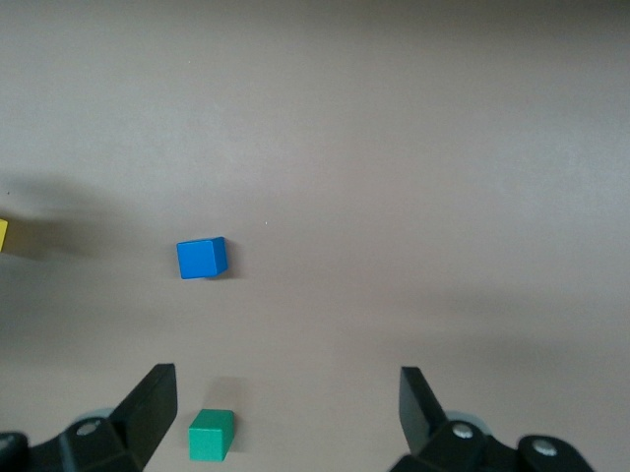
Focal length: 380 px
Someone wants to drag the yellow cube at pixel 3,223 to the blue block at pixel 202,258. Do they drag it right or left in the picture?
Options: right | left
right

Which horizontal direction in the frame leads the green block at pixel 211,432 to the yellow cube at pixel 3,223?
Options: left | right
left

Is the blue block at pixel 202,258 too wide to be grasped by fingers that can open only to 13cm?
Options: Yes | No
No

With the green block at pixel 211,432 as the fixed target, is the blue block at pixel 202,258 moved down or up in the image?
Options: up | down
down

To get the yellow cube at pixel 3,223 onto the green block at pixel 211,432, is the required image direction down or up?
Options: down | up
down

